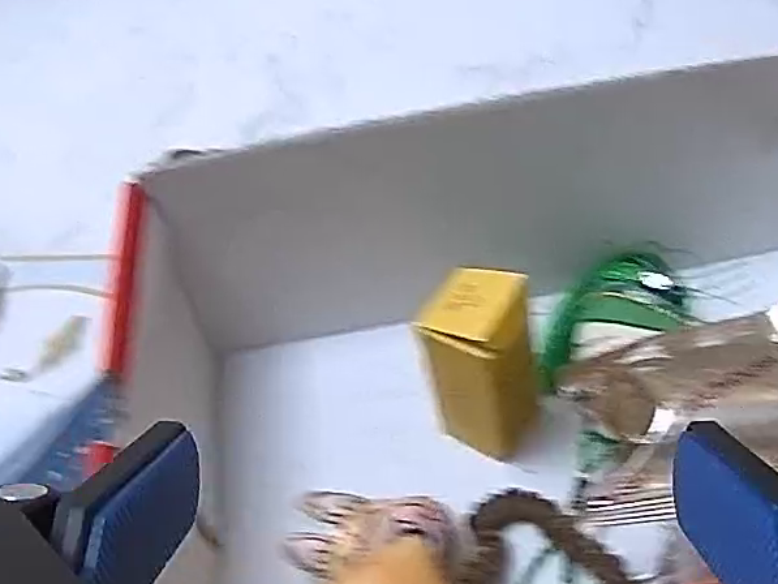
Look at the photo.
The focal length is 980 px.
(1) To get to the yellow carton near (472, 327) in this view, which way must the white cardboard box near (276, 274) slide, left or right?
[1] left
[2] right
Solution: 2
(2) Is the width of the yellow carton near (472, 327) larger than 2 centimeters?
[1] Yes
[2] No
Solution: 1
